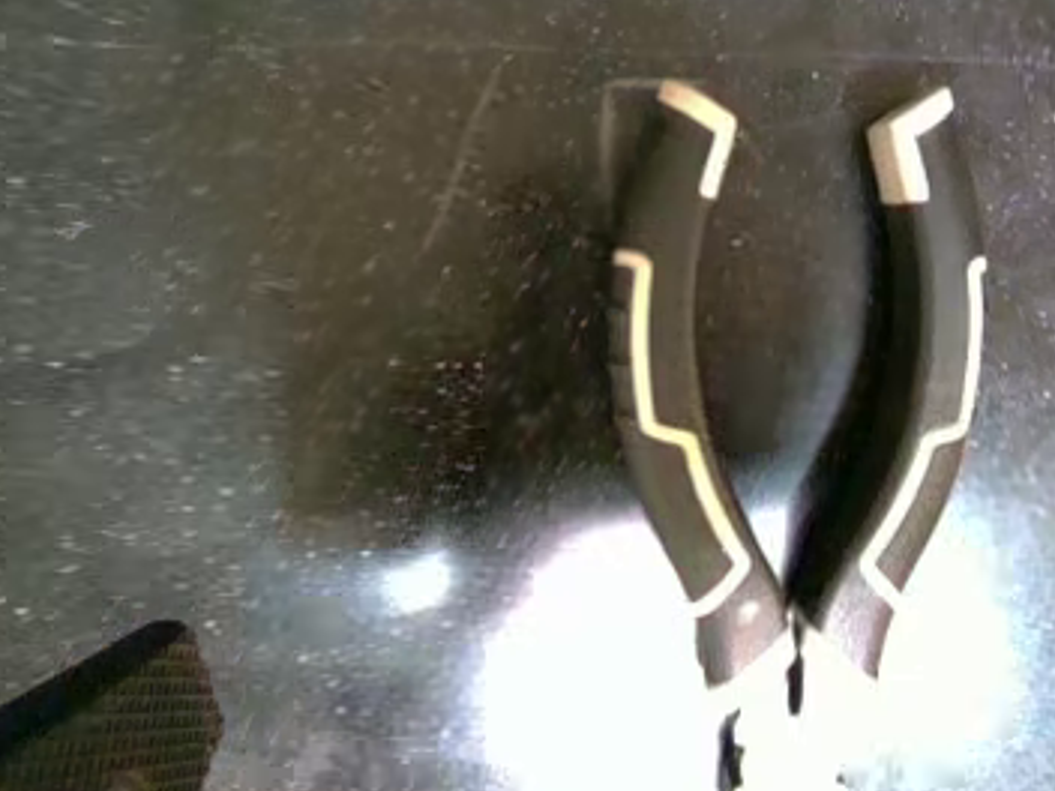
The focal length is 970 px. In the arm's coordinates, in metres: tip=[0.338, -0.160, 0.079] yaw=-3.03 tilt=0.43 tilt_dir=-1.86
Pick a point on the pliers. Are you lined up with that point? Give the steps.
Pliers: at (663, 408)
Where the gripper would land: (614, 509)
Gap right in the image: about 0.006 m
Gap up in the image: about 0.019 m
Image right, in the arm's axes = (cos(yaw), sin(yaw)) = (cos(-3.03), sin(-3.03)) = (-0.994, -0.111)
Image up, in the arm's axes = (-sin(yaw), cos(yaw)) = (0.111, -0.994)
Move = gap right * image right + gap up * image up = 0.006 * (-0.994, -0.111) + 0.019 * (0.111, -0.994) = (-0.004, -0.020) m
New position = tip + move = (0.338, -0.160) + (-0.004, -0.020) = (0.334, -0.180) m
Length of the move = sqrt((-0.004)^2 + (-0.020)^2) = 0.02040 m
Lined up (within 0.02 m)? 0.02040 >= 0.02, so no
